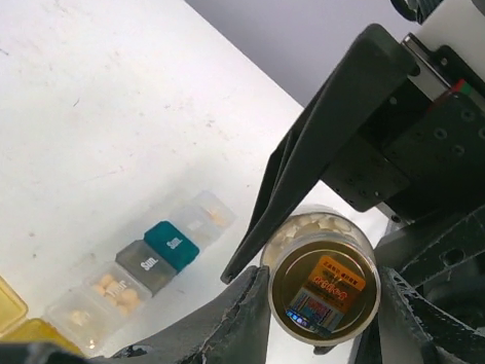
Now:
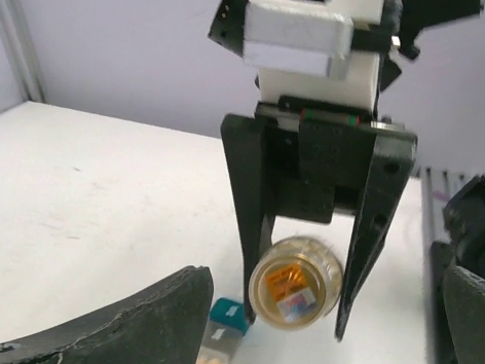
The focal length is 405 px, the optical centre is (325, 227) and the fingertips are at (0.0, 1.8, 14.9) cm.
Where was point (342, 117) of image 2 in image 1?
out of view
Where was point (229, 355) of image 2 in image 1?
[152, 292]
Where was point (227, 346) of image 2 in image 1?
[154, 281]
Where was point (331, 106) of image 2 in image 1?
out of view
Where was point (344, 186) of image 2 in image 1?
[422, 191]
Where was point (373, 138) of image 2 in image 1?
out of view
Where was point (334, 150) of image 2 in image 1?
[457, 149]
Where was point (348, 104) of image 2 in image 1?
out of view
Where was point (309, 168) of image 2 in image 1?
[406, 148]
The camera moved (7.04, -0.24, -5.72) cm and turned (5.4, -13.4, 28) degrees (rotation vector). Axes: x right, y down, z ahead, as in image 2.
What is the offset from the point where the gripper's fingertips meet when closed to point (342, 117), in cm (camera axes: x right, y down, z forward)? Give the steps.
Same point in image 1: out of view, so can't triangulate
Estimated depth ≈ 20.5 cm
Right of the camera = (x - centre x) × depth / focal length = (342 - 325) × 20.5 / 405 = 0.9 cm
Down from the camera = (y - centre y) × depth / focal length = (117 - 227) × 20.5 / 405 = -5.6 cm
Offset = (right, down, depth) - fingertips = (0.9, -5.6, 20.5) - (0.0, 1.8, 14.9) = (0.9, -7.4, 5.6) cm
Between the fingers? no
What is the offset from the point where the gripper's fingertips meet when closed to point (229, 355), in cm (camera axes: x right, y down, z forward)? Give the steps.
Same point in image 1: (152, 292)
Lens distortion: small
Without the rotation = (152, 292) rotated by (-5.4, 13.4, -28) degrees = (306, 375)
Parallax in x = 306 - 229 = 77 px
Pixels from centre = 306 - 325 = -19 px
Depth = (focal length × move right - pixels from centre × move ahead) / parallax = (405 × 7.04 - (-19) × (-5.72)) / 77 = (2851.2 - 108.68) / 77 = 2742.52 / 77 = 35.6 cm
Right of the camera = (x - centre x) × depth / focal length = (229 - 325) × 35.6 / 405 = -8.4 cm
Down from the camera = (y - centre y) × depth / focal length = (355 - 227) × 35.6 / 405 = 11.3 cm
Offset = (right, down, depth) - fingertips = (-8.4, 11.3, 35.6) - (0.0, 1.8, 14.9) = (-8.4, 9.5, 20.7) cm
Between the fingers? no
